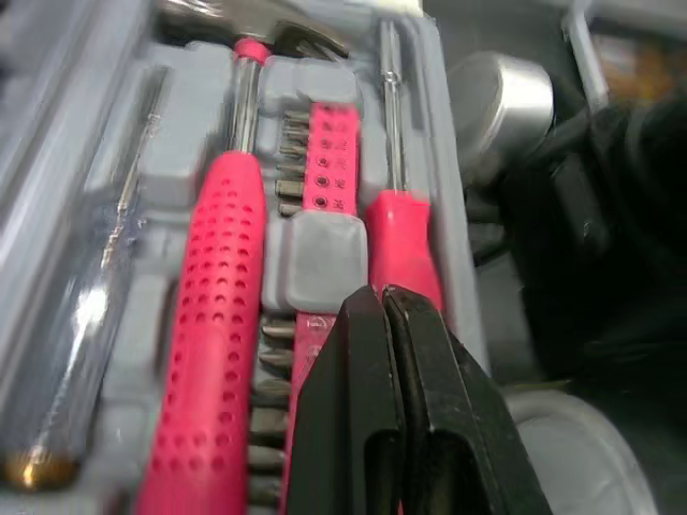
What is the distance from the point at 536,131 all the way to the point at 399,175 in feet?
0.536

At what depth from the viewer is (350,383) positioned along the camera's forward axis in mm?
62

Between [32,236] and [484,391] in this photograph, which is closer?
[484,391]

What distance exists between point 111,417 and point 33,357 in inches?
0.84

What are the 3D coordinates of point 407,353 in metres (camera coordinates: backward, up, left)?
(-0.067, -0.015, -0.009)

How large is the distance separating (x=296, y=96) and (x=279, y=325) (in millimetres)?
77

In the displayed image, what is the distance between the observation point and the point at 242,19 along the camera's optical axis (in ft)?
0.506

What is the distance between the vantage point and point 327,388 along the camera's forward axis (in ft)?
0.213

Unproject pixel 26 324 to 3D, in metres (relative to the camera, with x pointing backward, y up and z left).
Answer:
(-0.093, -0.015, 0.072)

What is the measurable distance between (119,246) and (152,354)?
0.100ft

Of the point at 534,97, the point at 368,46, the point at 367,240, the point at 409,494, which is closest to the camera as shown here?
the point at 409,494

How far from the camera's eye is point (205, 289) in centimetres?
9.9

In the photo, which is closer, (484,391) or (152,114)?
(484,391)

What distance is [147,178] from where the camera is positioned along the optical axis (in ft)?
0.378

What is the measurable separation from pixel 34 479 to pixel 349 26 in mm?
168

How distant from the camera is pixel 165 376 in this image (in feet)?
0.329

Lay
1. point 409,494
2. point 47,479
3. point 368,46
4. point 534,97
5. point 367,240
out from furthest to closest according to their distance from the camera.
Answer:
point 534,97, point 368,46, point 367,240, point 47,479, point 409,494

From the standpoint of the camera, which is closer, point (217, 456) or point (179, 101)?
point (217, 456)

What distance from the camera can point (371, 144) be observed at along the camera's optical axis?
133 mm

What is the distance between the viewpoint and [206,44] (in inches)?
5.57

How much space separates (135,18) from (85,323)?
0.102 metres

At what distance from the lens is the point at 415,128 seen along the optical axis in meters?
0.142

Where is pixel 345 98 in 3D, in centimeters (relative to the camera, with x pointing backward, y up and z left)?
(-13.6, 5.2, 0.1)
